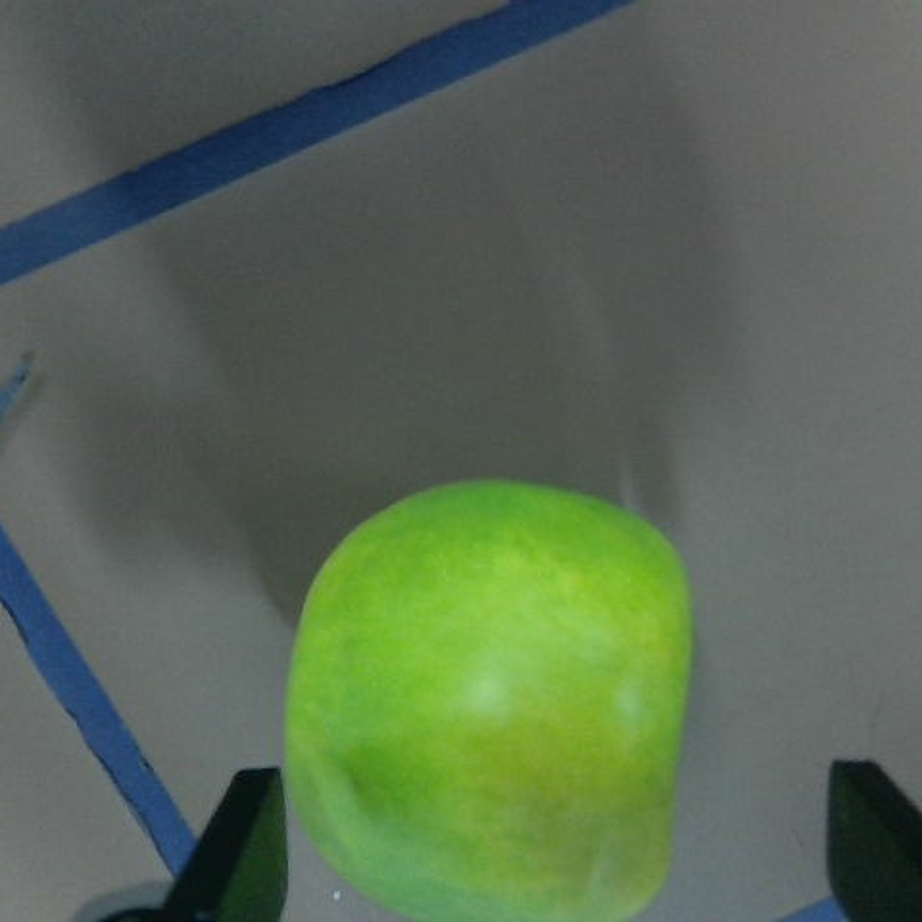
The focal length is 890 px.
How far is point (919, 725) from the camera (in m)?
0.22
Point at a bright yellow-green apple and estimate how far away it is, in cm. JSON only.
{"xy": [490, 671], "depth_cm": 15.7}
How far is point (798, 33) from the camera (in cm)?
18.0
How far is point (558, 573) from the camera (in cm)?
16.4
